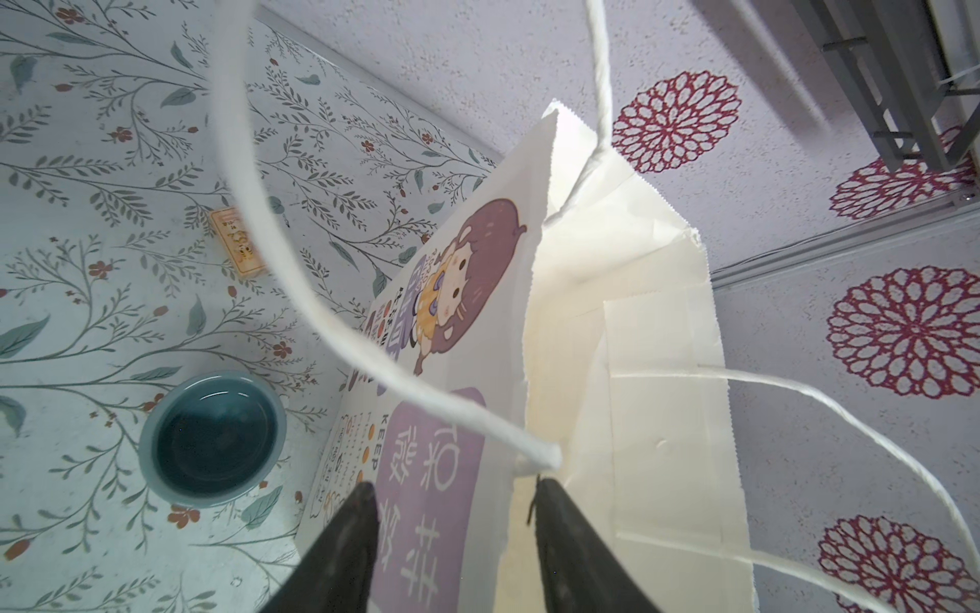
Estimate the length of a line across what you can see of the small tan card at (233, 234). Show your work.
True size ~ 6.2 cm
Edges: (221, 209), (253, 275)
Size in pixels = sqrt((253 - 221)**2 + (275 - 209)**2) = 73 px
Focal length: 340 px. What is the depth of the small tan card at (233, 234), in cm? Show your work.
Depth = focal length * true size / size in pixels = 340 * 6.2 / 73 = 28.9 cm
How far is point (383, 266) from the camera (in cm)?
38.3
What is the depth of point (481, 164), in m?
0.510
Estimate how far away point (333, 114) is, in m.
0.400
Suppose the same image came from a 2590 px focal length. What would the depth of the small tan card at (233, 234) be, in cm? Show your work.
Depth = focal length * true size / size in pixels = 2590 * 6.2 / 73 = 220.0 cm
